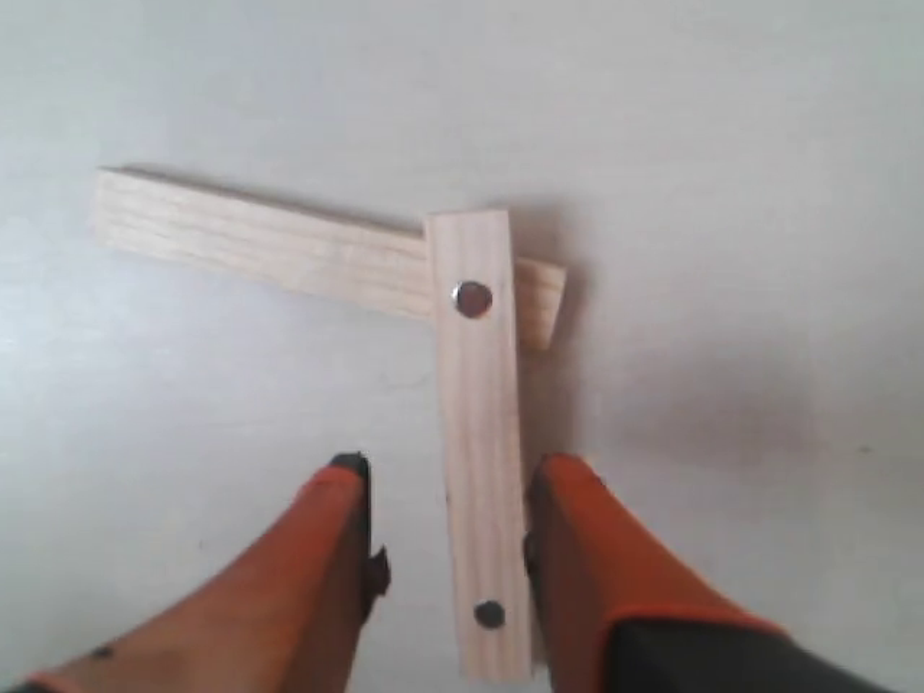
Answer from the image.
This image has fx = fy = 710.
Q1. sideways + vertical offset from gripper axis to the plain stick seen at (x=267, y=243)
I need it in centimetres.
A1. Left 4.2 cm / up 3.2 cm.

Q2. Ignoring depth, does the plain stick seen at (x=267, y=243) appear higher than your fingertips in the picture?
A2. Yep.

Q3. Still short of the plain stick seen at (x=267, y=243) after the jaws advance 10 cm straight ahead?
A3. Nope.

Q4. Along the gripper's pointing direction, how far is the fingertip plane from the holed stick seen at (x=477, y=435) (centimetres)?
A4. Roughly 2.6 cm.

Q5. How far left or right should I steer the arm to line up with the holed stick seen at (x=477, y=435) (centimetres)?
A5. Right 0.4 cm.

